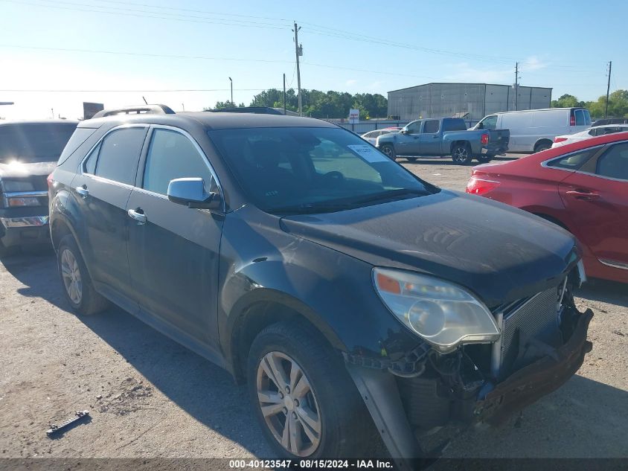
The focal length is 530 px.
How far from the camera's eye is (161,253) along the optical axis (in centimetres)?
350

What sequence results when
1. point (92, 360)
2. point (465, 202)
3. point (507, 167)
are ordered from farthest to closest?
1. point (507, 167)
2. point (92, 360)
3. point (465, 202)

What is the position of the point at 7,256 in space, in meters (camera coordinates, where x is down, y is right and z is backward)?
(0.30, -4.42, -7.66)

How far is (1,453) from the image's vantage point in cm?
303

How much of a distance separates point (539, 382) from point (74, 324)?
4.07 m

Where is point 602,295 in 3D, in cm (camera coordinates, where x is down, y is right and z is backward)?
(58, 283, -520)

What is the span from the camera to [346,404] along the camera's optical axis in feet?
7.85

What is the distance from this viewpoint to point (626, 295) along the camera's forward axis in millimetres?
5174

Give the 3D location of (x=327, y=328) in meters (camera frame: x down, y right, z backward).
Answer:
(0.42, 0.06, -2.40)

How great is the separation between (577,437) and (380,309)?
160 centimetres

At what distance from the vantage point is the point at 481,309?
2.34 meters

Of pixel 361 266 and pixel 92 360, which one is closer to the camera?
pixel 361 266

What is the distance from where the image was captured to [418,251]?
252 centimetres

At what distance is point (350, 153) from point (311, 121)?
0.48m

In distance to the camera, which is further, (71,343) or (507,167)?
(507,167)

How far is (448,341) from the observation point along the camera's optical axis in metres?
2.28

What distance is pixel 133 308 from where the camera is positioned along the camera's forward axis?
404 cm

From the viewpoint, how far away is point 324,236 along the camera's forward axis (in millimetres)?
2660

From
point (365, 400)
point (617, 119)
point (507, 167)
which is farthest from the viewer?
point (617, 119)

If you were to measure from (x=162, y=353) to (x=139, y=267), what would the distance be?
34.6 inches

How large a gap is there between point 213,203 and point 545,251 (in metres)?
1.86

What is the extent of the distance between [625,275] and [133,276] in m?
4.24
